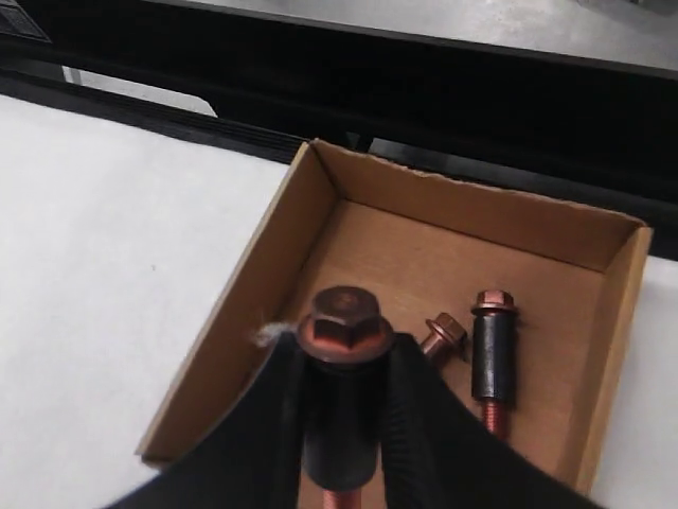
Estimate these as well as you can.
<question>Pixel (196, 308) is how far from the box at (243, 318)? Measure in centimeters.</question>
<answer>about 6.0 centimeters</answer>
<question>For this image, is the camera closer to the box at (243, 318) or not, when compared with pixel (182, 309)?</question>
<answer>yes</answer>
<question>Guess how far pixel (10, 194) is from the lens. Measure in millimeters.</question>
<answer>about 354 millimeters</answer>
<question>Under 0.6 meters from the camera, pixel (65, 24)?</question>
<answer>yes</answer>
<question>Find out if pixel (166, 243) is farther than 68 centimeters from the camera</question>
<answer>no</answer>
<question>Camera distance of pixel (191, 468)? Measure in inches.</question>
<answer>about 2.6 inches</answer>
